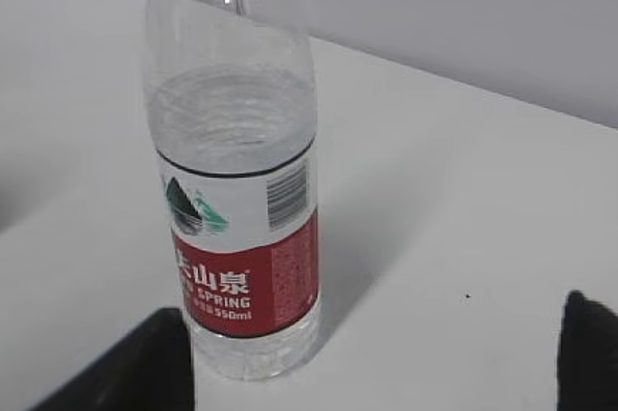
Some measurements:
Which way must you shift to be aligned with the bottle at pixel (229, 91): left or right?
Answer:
left
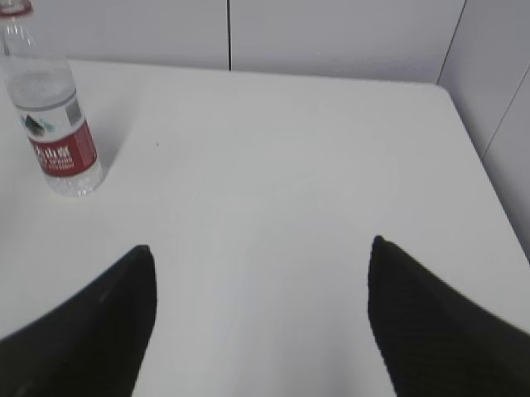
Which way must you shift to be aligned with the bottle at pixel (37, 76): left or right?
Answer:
left
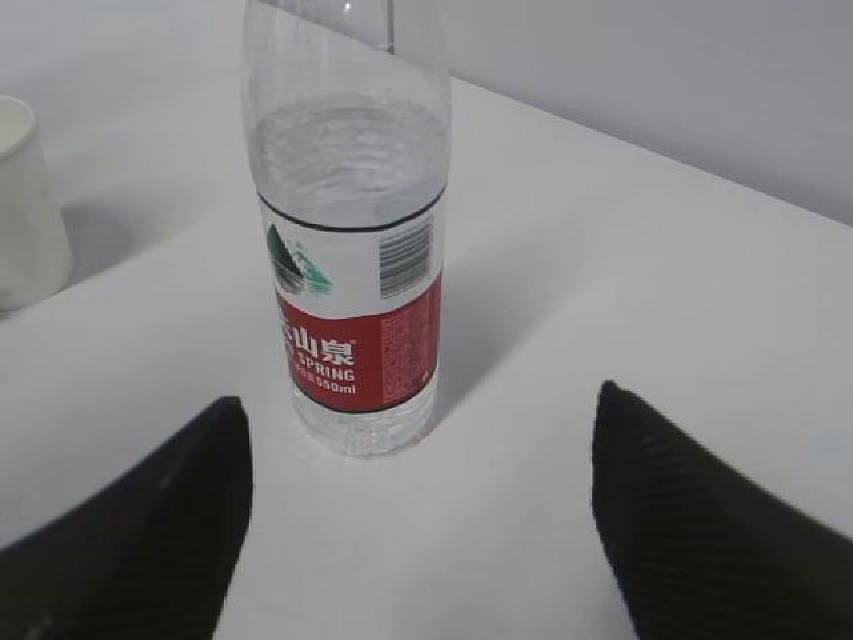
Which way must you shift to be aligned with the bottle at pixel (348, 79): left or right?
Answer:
left
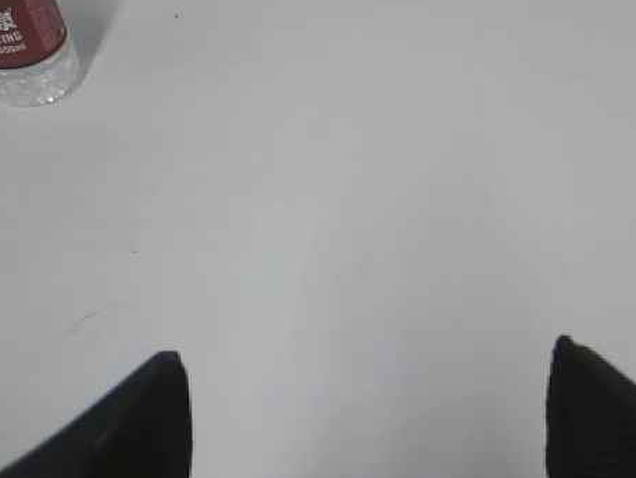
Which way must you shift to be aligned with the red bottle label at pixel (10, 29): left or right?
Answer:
left
